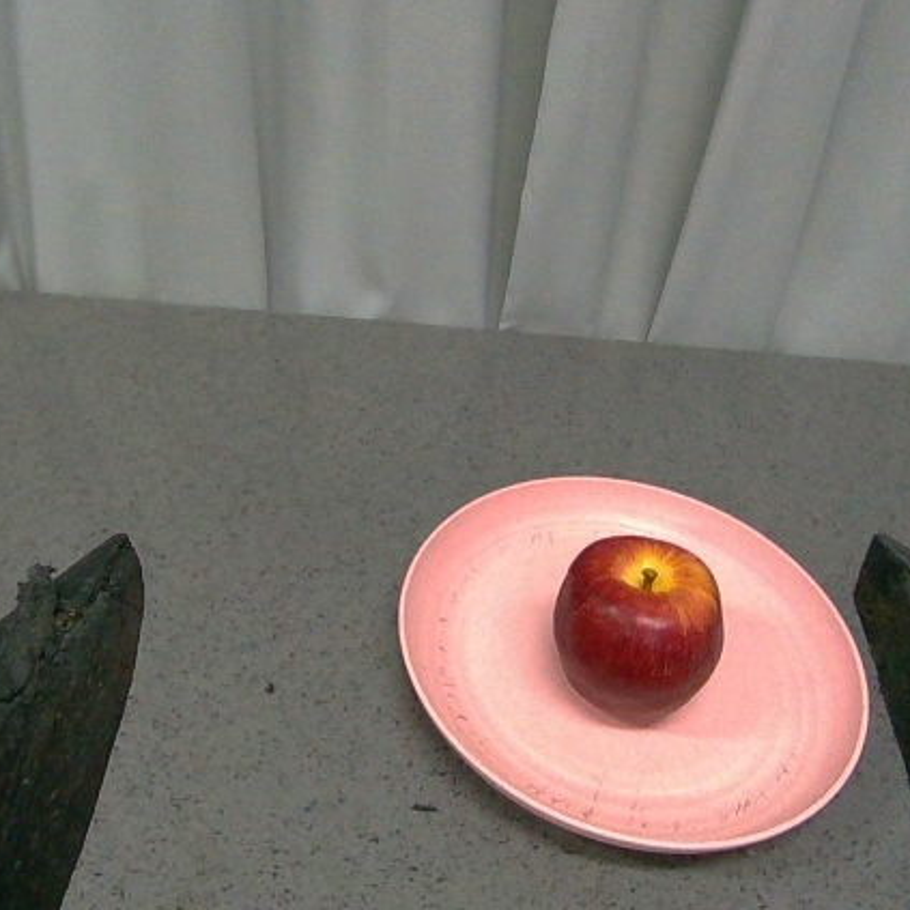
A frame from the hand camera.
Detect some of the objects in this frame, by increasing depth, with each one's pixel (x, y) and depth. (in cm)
red apple: [637, 629]; 37.2 cm
pink plate: [779, 728]; 40.7 cm

